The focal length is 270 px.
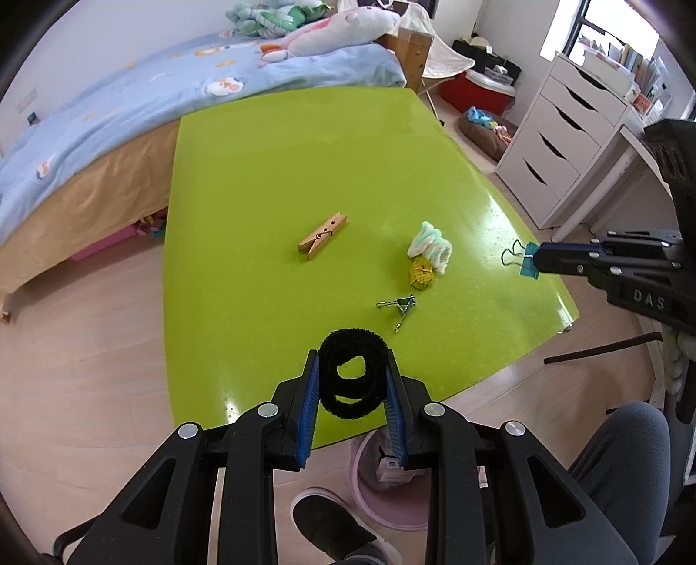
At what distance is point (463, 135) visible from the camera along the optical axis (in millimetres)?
1139

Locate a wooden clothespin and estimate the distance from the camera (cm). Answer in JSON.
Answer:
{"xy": [323, 235], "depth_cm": 24.6}

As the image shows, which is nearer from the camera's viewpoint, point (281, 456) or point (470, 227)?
point (281, 456)

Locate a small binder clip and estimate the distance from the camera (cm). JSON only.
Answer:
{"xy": [403, 305], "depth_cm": 23.4}

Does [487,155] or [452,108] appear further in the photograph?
[452,108]

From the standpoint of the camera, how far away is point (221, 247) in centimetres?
24.4

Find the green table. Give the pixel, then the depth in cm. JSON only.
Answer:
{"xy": [305, 165], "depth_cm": 30.8}

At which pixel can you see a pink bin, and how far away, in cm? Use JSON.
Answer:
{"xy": [383, 491], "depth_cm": 43.3}

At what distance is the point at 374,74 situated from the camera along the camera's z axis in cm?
45.0

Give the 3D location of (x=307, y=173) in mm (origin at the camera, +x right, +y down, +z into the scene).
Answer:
(-53, -148, 301)

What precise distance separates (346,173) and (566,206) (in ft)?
3.216

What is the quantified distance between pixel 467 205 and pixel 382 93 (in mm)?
349

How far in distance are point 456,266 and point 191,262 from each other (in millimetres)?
272

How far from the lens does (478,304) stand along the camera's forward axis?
24.4cm

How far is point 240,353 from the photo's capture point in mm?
201

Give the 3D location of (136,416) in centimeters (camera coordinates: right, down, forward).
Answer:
(-54.1, 30.6, 45.7)

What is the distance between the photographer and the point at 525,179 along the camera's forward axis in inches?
34.26

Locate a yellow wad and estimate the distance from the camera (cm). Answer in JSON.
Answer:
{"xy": [421, 273], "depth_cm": 23.7}

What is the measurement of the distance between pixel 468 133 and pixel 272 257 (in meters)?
1.370

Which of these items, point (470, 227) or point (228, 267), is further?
point (470, 227)

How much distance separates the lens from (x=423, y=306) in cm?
23.7

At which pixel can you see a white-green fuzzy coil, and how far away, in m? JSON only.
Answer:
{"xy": [431, 247], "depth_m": 0.236}

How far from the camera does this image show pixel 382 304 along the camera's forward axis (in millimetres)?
230
